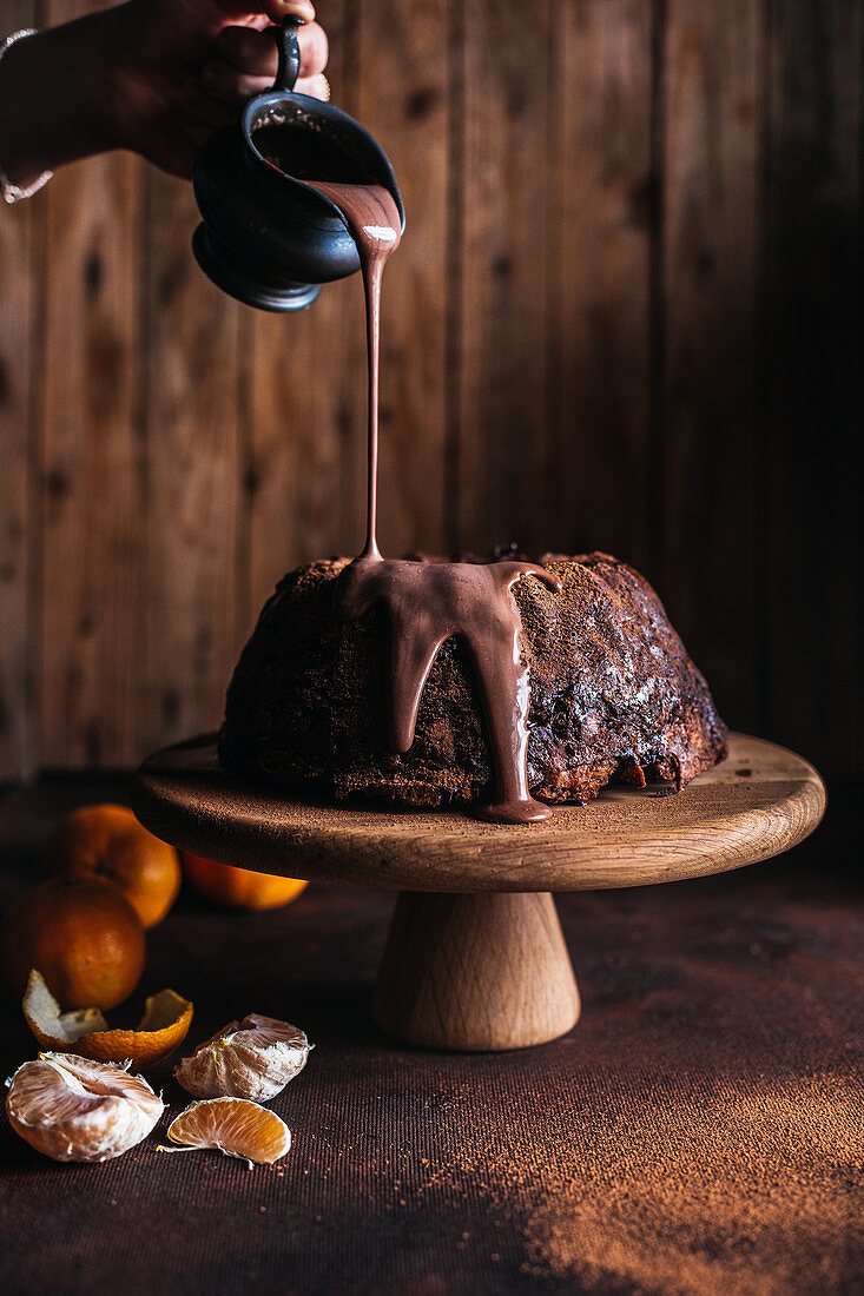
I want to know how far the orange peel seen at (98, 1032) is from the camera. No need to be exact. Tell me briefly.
The orange peel seen at (98, 1032) sits about 63 centimetres away.
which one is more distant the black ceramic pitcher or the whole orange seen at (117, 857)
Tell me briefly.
the whole orange
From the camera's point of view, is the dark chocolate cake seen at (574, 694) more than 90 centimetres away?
no
